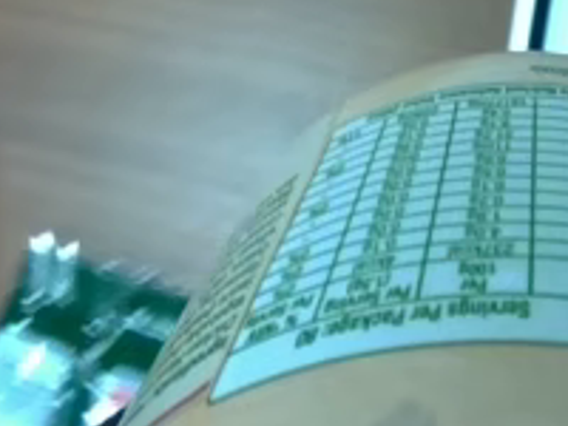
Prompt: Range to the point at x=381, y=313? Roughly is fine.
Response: 7cm.

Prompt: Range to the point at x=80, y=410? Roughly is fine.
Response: 44cm.

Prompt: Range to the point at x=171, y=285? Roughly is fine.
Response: 45cm.

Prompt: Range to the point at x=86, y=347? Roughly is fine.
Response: 45cm.

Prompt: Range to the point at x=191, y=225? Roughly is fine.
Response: 46cm.

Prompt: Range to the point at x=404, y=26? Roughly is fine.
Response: 43cm.

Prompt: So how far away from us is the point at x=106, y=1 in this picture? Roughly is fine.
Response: 51cm.

